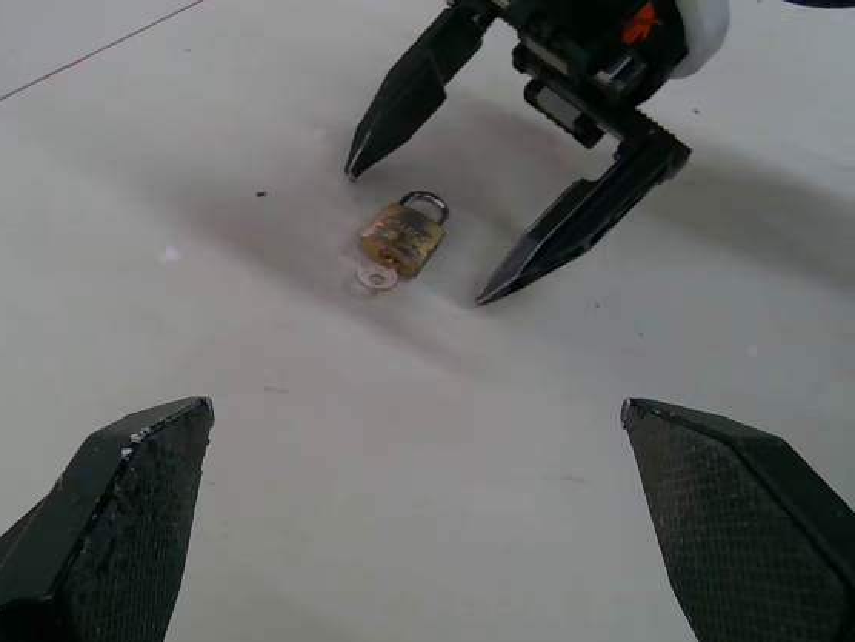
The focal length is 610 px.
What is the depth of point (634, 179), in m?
0.191
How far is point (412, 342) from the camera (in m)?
0.201
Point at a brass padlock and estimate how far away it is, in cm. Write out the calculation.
Location: (402, 239)
Opposite edges: (384, 210), (434, 252)
Apparent span = sqrt((434 - 384)**2 + (252 - 210)**2) = 65 px
True span ~ 2.4 cm
Depth = focal length * true span / apparent span = 610 * 2.4 / 65 = 22.5 cm
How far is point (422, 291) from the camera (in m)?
0.214
